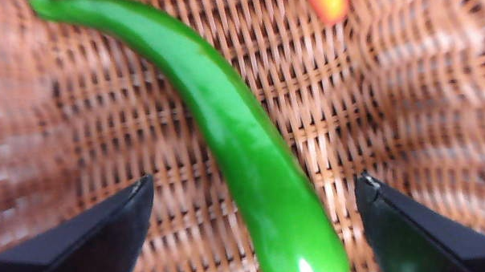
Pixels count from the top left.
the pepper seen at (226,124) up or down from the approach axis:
up
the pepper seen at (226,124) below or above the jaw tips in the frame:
above
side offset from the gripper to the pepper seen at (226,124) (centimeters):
left: 1.1
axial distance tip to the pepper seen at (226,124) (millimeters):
6
